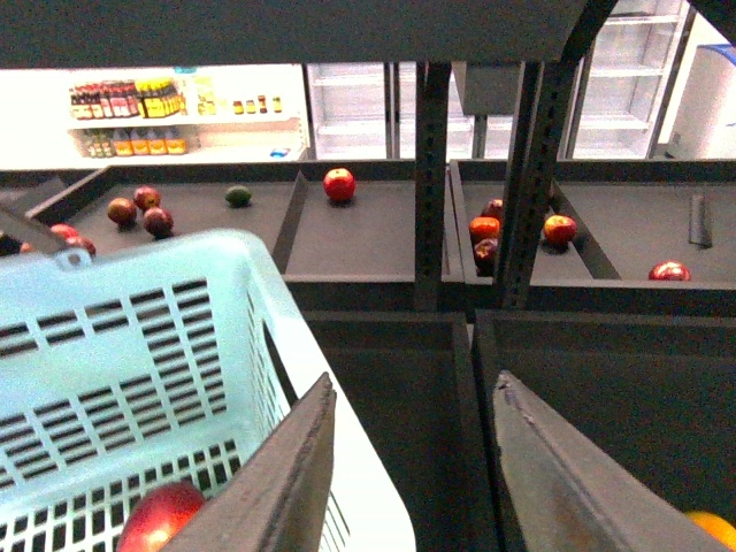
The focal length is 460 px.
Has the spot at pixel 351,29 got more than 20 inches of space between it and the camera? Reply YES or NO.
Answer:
NO
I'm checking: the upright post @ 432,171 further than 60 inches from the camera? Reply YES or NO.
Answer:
NO
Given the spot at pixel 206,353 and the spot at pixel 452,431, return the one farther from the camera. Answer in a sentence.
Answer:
Of the spot at pixel 206,353 and the spot at pixel 452,431, the one sitting further away is the spot at pixel 452,431.
